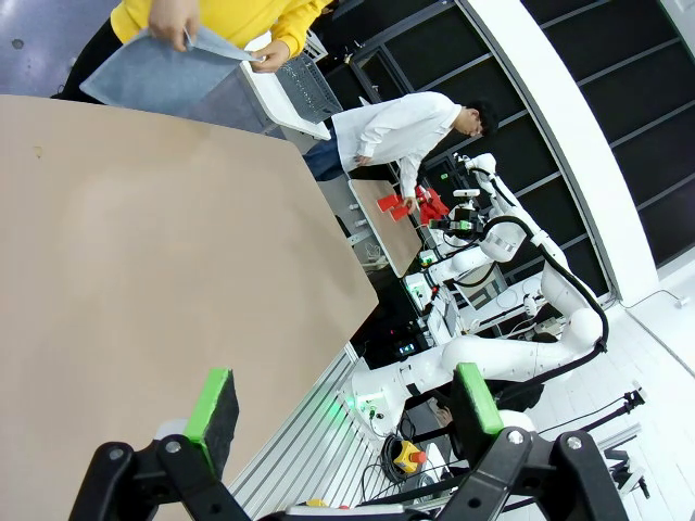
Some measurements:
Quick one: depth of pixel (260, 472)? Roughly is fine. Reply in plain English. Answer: Relative to the camera, pixel (260, 472) sits at a depth of 66 centimeters.
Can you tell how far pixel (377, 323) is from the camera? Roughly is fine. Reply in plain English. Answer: Measured from the camera, pixel (377, 323) is 251 centimeters away.
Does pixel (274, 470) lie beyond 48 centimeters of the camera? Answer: yep
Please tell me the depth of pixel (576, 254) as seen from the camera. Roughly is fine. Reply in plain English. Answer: In camera coordinates, pixel (576, 254) has a depth of 403 centimeters.
